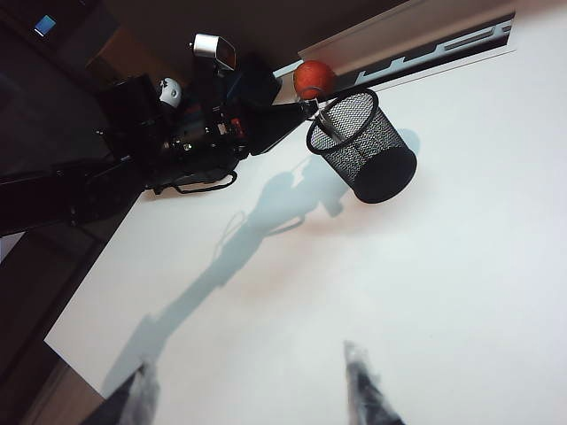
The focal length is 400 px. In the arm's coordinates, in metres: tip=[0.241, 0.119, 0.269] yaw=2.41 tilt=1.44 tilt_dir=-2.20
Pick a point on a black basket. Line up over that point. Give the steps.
Black basket: at (368, 154)
Going straight down, the gripper lands: below the picture
Offset right in the picture ≈ -0.020 m
Offset up in the picture ≈ 0.318 m
Picture right, in the arm's axes = (cos(yaw), sin(yaw)) = (cos(2.41), sin(2.41)) = (-0.744, 0.668)
Picture up, in the arm's axes = (-sin(yaw), cos(yaw)) = (-0.668, -0.744)
Move = offset right × picture right + offset up × picture up = -0.020 × (-0.744, 0.668) + 0.318 × (-0.668, -0.744) = (-0.198, -0.250) m
New position = tip + move = (0.241, 0.119) + (-0.198, -0.250) = (0.043, -0.131) m
Distance to move = √((-0.198)² + (-0.250)²) = 0.319 m
Lined up to begin with (within 0.02 m)? 0.319 ≥ 0.02, so no
